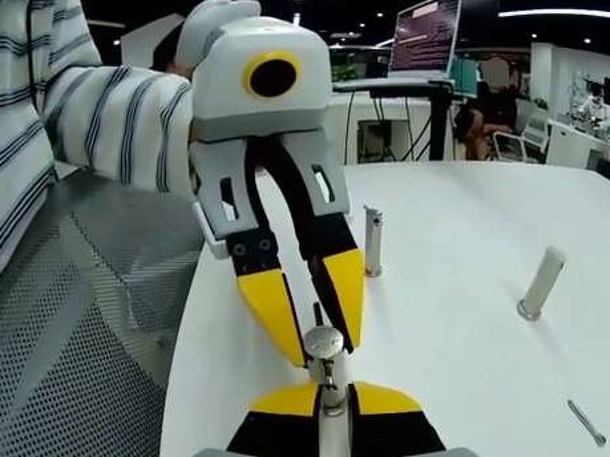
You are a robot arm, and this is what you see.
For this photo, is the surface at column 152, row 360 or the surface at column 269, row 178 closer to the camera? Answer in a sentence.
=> Pretty sure it's the surface at column 152, row 360.
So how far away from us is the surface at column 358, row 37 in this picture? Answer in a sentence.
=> That's 4.662 m.
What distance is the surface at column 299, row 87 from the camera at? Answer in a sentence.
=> It's 0.131 m away.
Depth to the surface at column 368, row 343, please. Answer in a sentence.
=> The depth is 0.188 m.
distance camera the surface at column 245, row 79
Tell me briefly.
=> 0.118 m or so.
